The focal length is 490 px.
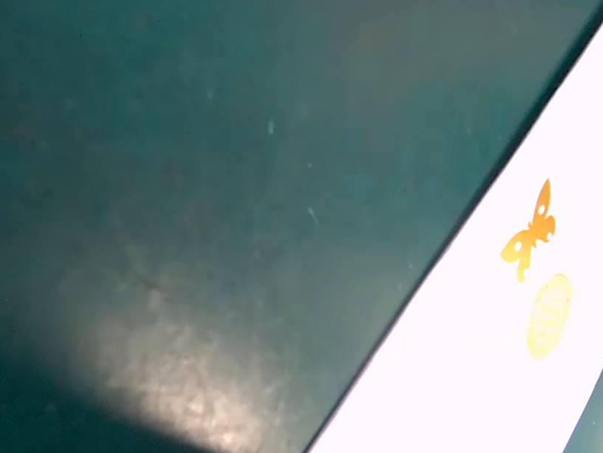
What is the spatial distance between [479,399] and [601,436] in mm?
108

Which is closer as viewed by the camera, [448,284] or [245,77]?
[245,77]

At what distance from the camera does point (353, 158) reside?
0.285 feet

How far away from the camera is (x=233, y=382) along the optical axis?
7.9 centimetres

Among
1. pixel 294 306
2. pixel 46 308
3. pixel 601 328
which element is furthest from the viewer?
pixel 601 328

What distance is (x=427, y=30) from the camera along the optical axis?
9.3 cm

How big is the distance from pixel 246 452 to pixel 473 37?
0.283 feet

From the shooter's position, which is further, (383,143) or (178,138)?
(383,143)

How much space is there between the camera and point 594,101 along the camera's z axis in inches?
5.45

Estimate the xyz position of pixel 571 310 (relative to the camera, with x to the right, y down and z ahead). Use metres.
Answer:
(0.087, 0.026, 0.155)

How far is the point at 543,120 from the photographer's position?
0.124 metres

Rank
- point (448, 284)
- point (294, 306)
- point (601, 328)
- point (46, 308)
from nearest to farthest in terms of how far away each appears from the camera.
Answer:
point (46, 308) → point (294, 306) → point (448, 284) → point (601, 328)

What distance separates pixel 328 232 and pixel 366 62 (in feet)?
0.091

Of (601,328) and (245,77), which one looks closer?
(245,77)

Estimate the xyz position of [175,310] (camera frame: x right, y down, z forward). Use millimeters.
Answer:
(-18, 12, 71)

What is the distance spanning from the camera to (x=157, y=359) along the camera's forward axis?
7.0cm

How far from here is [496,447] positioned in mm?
140

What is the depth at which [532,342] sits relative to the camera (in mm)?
142

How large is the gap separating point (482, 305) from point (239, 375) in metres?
0.070

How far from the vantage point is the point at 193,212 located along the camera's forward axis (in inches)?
2.76

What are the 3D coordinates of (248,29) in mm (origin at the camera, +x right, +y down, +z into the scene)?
(-7, -25, 71)

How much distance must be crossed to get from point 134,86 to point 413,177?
0.056 metres
